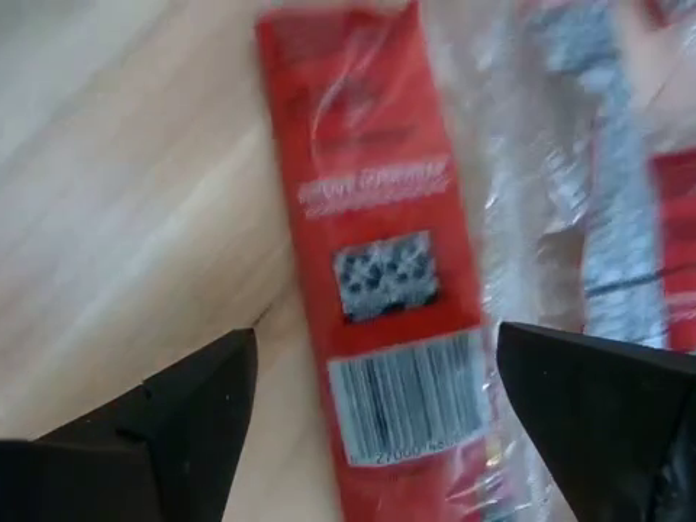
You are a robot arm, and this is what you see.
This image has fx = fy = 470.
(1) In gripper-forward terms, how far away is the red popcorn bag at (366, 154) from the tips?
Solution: Approximately 1.5 centimetres.
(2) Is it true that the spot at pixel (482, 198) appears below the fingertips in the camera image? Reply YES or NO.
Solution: NO.
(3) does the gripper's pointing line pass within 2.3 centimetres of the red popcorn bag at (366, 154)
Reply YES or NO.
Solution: NO
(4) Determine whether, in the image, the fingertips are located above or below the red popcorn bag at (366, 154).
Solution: Below.
